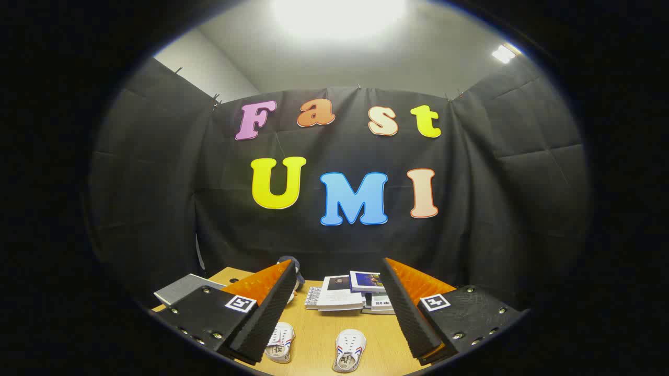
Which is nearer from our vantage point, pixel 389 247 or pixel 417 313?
pixel 417 313

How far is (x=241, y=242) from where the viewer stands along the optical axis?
892mm

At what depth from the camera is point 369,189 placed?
855 millimetres

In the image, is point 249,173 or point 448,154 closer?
point 448,154

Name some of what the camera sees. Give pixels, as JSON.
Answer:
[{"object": "wooden bench", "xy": [319, 334]}]

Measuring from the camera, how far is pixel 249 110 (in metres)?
0.979

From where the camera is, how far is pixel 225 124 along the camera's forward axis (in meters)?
0.977

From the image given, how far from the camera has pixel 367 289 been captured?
1.770ft

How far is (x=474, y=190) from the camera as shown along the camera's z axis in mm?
707

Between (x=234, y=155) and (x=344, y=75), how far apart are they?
74.51 inches

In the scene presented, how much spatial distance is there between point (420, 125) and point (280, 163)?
0.858m

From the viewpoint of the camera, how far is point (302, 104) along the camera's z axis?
0.949 m

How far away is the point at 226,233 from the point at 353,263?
32.07 inches

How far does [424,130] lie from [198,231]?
67.16 inches

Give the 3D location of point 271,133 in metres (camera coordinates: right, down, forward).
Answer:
(-0.420, -0.431, 0.937)

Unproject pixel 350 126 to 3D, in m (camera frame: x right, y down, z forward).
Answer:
(0.060, -0.443, 0.900)

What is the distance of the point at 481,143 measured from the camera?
0.665 m
